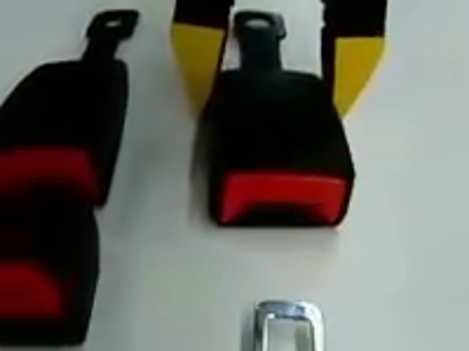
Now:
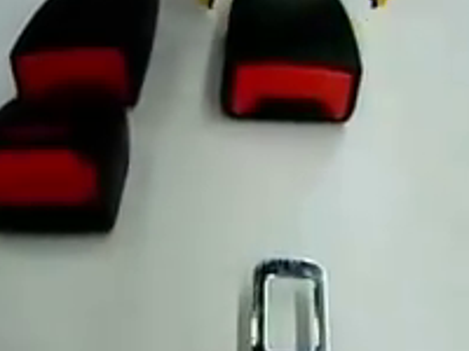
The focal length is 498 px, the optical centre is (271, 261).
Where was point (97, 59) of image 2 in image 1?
[64, 159]
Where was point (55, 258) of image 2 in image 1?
out of view
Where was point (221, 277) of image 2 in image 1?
out of view
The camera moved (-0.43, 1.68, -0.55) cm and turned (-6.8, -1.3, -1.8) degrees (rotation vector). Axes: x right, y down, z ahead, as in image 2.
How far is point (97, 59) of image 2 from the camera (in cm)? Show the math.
In image 1: (64, 159)
Lens distortion: too large to triangulate
Estimated depth ≈ 16.4 cm
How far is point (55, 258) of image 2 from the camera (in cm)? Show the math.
In image 1: out of view, so can't triangulate
Estimated depth ≈ 15.9 cm
